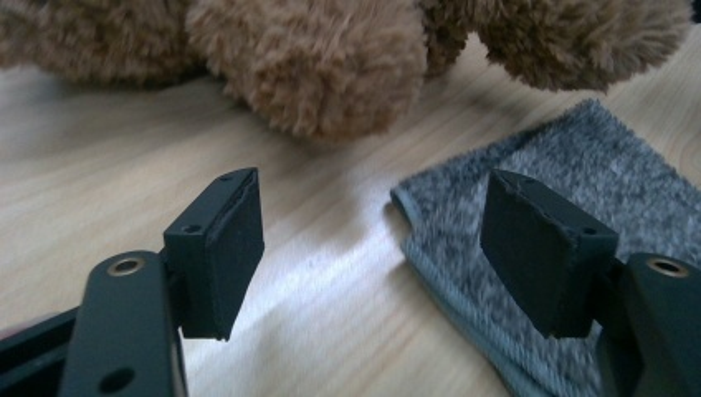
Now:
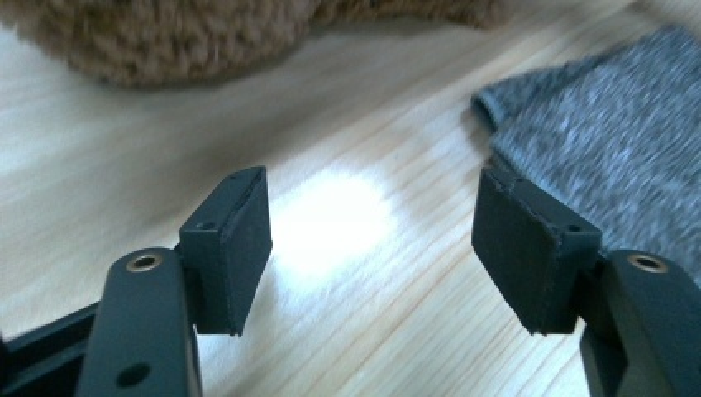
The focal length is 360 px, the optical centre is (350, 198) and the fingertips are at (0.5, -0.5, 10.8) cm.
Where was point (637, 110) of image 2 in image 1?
[560, 190]
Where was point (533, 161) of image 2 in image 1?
[442, 267]
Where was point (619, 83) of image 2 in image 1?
[538, 166]
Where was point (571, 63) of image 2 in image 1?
[494, 144]
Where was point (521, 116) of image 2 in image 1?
[431, 217]
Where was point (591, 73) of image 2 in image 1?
[507, 160]
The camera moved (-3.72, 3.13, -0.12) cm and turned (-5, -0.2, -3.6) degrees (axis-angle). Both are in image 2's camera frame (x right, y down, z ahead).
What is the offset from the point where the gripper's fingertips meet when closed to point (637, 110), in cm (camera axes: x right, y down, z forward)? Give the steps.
Match in image 1: (560, 190)
Lens distortion: small
Corrected for the turn = (560, 190) rotated by (5, 0.2, 3.6) degrees = (564, 172)
Shift in x = 564 - 637 = -73 px
Pixels from centre = 564 - 350 = 214 px
Depth = (focal length * move right - pixels from centre * move ahead) / shift = (360 * (-3.72) - 214 * (-0.12)) / (-73) = (-1339.2 - (-25.68)) / (-73) = -1313.52 / (-73) = 18.0 cm
Right of the camera ≈ 14.5 cm
Down from the camera ≈ -4.5 cm
From the fingertips = (right, down, depth) - fingertips = (14.5, -4.5, 18.0) - (0.5, -0.5, 10.8) = (14.0, -4.0, 7.2) cm
Would closing now pinch that exact spot? no
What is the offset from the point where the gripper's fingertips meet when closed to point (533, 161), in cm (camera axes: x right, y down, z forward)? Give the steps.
Match in image 1: (442, 267)
Lens distortion: small
Corrected for the turn = (442, 267) rotated by (5, 0.2, 3.6) degrees = (439, 241)
Shift in x = 439 - 533 = -94 px
Pixels from centre = 439 - 350 = 89 px
Depth = (focal length * move right - pixels from centre * move ahead) / shift = (360 * (-3.72) - 89 * (-0.12)) / (-94) = (-1339.2 - (-10.68)) / (-94) = -1328.52 / (-94) = 14.1 cm
Right of the camera = (x - centre x) * depth / focal length = (533 - 350) * 14.1 / 360 = 7.2 cm
Down from the camera = (y - centre y) * depth / focal length = (161 - 198) * 14.1 / 360 = -1.4 cm
From the fingertips = (right, down, depth) - fingertips = (7.2, -1.4, 14.1) - (0.5, -0.5, 10.8) = (6.7, -0.9, 3.3) cm
Would closing now pinch that exact spot? no
